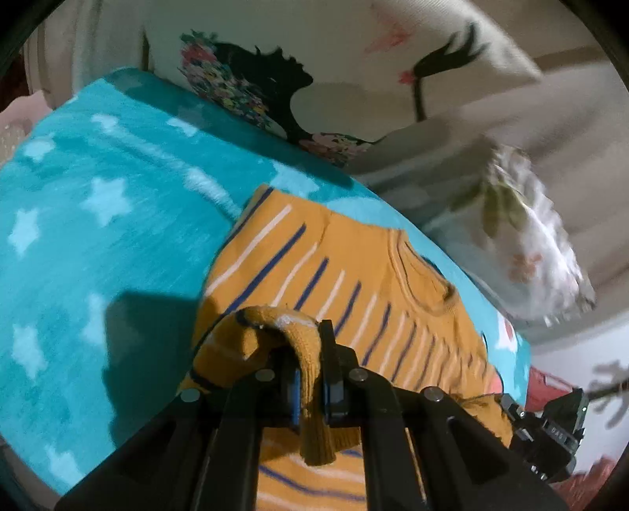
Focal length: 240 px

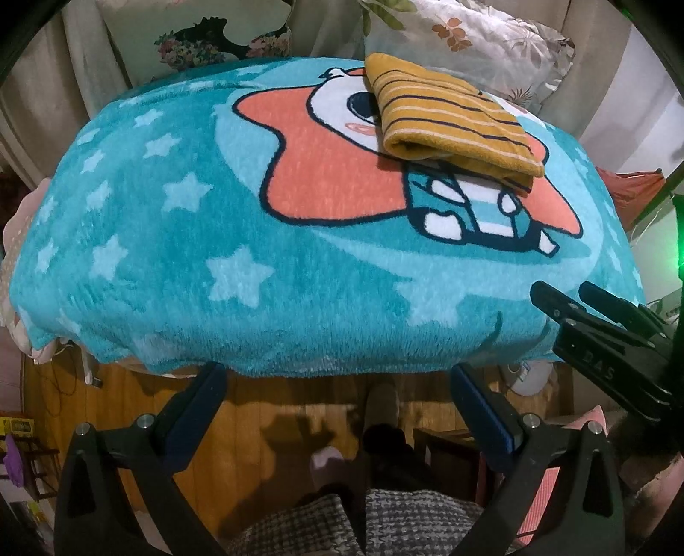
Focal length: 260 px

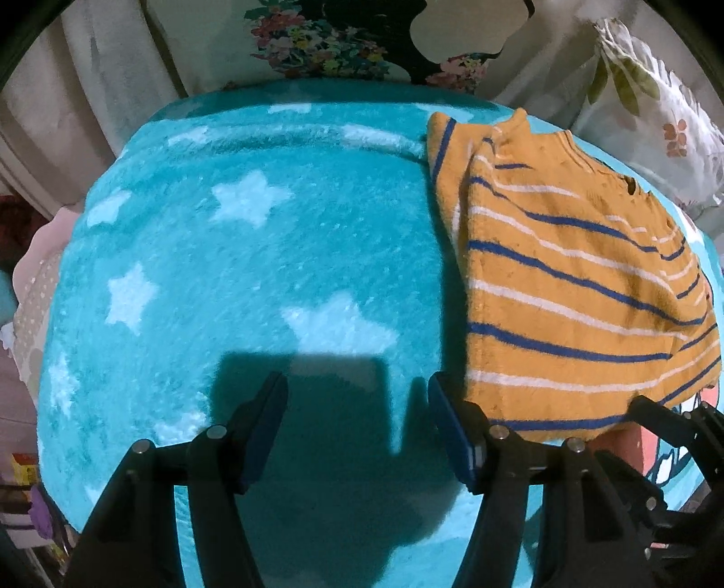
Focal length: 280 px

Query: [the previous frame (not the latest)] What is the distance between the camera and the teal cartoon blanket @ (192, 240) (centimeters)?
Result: 19.9 centimetres.
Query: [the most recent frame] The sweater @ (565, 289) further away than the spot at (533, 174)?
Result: No.
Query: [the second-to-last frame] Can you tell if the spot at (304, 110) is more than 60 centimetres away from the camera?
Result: No.
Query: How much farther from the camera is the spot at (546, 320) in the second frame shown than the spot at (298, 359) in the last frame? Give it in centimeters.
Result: 6.4 centimetres.
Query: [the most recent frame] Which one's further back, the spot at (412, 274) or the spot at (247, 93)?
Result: The spot at (247, 93).
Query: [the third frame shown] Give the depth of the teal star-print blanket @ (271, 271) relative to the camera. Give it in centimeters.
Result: 15.6 centimetres.
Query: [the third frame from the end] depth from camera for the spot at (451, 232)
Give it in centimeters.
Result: 32.9 centimetres.
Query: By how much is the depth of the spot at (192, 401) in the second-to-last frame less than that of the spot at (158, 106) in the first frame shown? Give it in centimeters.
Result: 13.0 centimetres.
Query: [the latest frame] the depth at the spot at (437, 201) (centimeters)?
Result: 16.1 centimetres.
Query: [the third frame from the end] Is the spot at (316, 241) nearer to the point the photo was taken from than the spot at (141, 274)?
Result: No.
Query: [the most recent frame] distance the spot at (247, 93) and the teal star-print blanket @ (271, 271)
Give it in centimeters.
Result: 23.1 centimetres.
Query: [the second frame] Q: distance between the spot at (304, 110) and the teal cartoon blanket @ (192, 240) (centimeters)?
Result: 21.6 centimetres.
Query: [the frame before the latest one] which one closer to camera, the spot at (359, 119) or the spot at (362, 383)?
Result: The spot at (359, 119).
